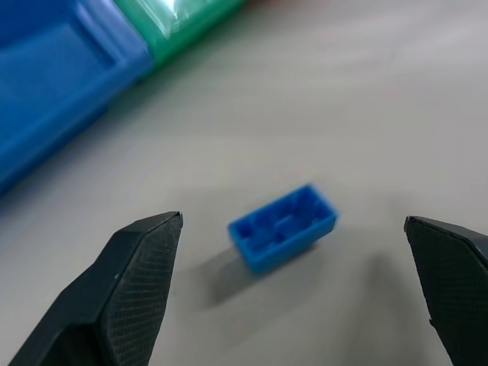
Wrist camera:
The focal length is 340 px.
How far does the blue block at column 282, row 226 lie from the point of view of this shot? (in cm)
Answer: 11.2
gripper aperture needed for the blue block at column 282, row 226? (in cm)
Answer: 2.0
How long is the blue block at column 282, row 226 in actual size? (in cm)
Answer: 3.3
